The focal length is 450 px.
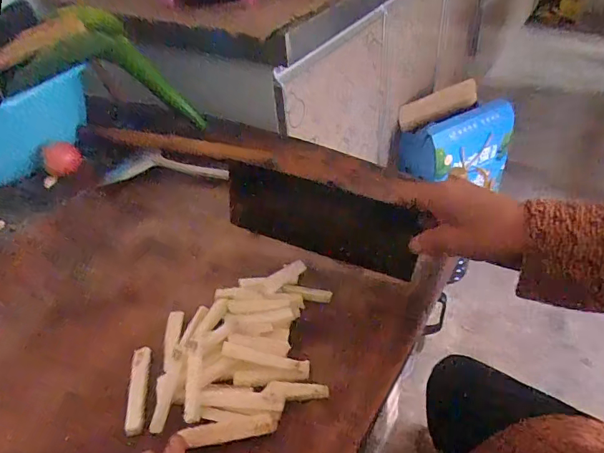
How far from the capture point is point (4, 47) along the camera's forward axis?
2.166 feet

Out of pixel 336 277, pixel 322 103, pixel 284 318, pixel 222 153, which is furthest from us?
pixel 322 103

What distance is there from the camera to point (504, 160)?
128.9 cm

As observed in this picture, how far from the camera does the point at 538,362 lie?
40.95 inches

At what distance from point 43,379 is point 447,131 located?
1028mm

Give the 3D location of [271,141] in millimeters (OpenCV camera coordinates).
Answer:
(-43, -119, 625)

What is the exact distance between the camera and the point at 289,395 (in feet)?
1.226

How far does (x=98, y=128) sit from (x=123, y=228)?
0.682 feet

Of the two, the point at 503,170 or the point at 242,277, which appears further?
the point at 503,170

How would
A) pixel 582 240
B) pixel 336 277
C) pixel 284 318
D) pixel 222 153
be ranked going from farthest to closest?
pixel 222 153
pixel 336 277
pixel 284 318
pixel 582 240

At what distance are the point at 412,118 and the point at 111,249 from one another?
3.192ft

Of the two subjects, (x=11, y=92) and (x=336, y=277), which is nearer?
(x=336, y=277)

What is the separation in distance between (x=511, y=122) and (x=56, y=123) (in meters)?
1.095

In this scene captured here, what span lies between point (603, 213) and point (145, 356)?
0.392 m

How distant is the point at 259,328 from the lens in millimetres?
421

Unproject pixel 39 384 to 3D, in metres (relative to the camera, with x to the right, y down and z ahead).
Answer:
(-0.240, 0.145, 0.408)

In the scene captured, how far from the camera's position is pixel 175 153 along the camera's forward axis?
61.2cm

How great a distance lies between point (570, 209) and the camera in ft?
1.063

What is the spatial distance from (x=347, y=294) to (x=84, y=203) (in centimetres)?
36.6

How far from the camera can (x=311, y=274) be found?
18.45 inches

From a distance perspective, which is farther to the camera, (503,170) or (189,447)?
(503,170)

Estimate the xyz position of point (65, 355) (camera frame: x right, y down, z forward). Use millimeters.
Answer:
(-229, 125, 431)

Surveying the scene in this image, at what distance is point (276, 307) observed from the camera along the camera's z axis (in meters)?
0.437
